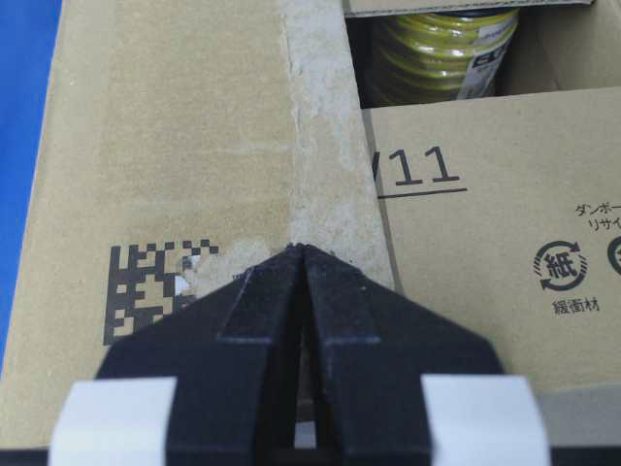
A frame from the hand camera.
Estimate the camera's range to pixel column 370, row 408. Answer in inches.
approximately 2.8 in
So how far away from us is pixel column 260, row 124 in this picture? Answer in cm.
approximately 15.6 cm
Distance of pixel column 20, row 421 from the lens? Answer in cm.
approximately 12.1 cm
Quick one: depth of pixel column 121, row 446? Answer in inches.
approximately 2.7 in
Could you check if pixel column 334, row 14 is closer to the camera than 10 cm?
no
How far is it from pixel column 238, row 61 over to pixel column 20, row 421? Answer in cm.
approximately 10.1 cm
